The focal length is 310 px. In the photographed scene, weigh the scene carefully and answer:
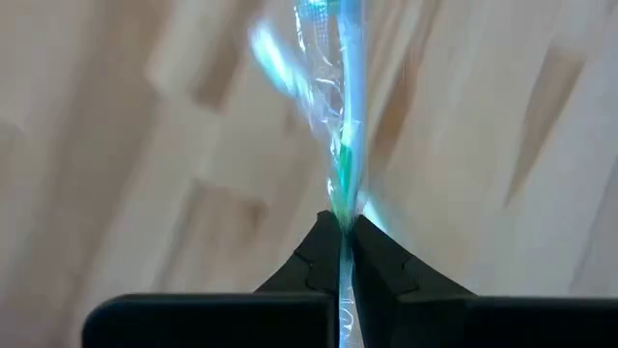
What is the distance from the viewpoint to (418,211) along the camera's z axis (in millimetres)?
202

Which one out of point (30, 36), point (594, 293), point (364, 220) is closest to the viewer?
point (364, 220)

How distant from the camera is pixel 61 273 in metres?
0.160

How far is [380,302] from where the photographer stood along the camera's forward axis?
0.205 feet

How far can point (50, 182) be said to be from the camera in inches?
6.23

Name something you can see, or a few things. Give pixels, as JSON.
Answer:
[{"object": "wrapped toothbrush", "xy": [340, 145]}]

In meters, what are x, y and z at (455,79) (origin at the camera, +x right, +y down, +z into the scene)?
(0.095, -0.064, 0.204)

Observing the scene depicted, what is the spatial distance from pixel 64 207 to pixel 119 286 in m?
0.050

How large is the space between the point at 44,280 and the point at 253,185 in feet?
0.382

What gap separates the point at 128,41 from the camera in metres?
0.164

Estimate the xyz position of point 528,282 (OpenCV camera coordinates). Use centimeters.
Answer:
(15.6, 7.6, 22.2)

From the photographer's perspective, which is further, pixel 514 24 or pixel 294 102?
pixel 514 24

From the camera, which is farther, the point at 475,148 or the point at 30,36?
the point at 475,148

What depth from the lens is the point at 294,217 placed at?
0.607 feet

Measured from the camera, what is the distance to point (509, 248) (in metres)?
0.217

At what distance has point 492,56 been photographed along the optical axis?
8.25 inches

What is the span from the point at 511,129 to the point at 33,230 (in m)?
0.292

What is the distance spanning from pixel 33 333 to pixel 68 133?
103 millimetres
